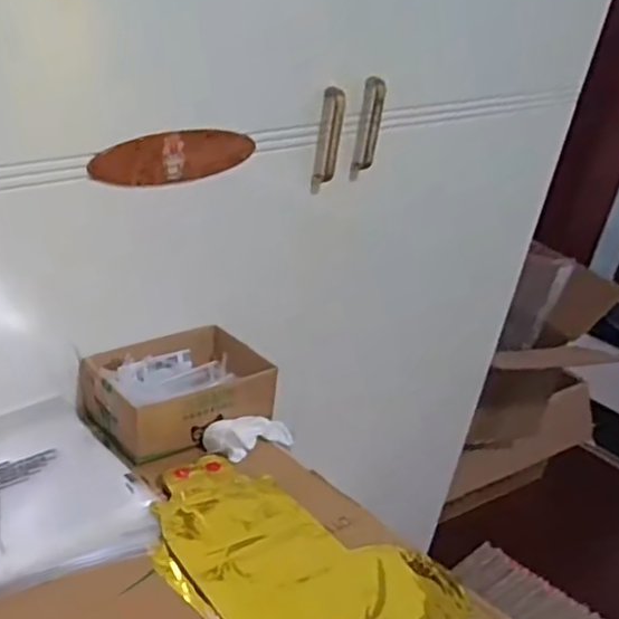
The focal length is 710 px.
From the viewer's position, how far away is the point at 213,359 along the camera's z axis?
862 millimetres

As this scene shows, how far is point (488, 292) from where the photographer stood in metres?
1.417

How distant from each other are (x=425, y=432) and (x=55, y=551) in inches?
36.07

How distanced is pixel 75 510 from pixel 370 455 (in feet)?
2.894

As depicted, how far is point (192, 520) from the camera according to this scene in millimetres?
636

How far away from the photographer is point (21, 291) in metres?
0.721

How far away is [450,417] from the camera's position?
5.003 feet

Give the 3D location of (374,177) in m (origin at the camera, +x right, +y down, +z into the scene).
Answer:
(0.102, -0.232, 1.410)

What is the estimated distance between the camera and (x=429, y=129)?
134.0 cm

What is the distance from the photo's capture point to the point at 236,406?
0.769m

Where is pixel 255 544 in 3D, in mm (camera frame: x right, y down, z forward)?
(-50, 214, 620)

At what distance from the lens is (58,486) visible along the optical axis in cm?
80.6

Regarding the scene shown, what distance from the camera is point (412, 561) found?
2.103 ft

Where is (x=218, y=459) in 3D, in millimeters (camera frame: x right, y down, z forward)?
(-99, 162, 736)
